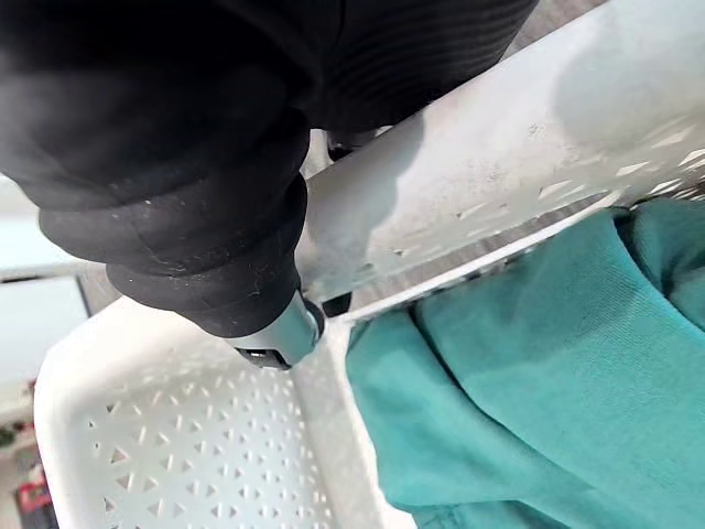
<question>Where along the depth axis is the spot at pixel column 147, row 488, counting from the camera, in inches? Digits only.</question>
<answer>5.7</answer>
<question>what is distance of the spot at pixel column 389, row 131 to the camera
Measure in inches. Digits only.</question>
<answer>3.5</answer>
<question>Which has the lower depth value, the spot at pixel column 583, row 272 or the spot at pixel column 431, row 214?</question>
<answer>spot at pixel column 431, row 214</answer>
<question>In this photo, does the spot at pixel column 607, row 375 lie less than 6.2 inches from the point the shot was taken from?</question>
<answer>Yep</answer>
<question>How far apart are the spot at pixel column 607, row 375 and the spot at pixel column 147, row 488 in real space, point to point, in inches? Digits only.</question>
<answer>7.4</answer>
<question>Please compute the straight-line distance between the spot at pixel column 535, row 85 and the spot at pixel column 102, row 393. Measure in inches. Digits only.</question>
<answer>6.7</answer>
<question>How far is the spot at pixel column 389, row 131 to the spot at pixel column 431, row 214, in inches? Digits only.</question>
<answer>1.0</answer>
